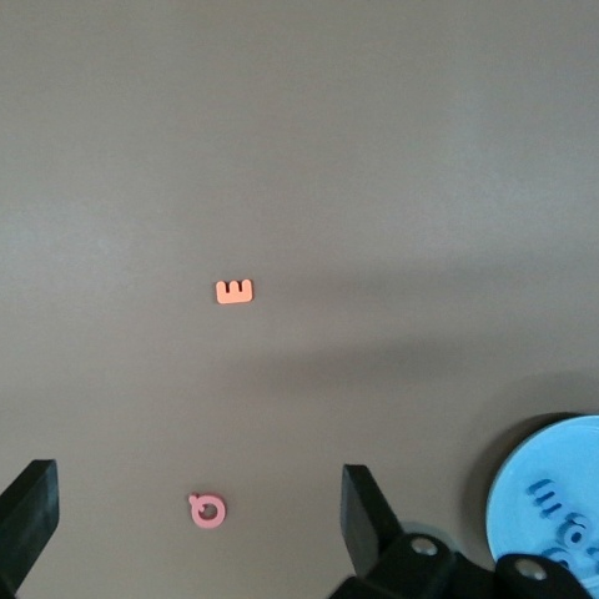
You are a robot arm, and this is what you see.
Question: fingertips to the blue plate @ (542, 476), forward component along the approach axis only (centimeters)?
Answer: About 28.9cm.

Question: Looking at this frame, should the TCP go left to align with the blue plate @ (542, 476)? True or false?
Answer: False.

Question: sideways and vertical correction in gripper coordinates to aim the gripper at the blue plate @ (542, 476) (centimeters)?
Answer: Right by 31.0cm, then down by 12.9cm.

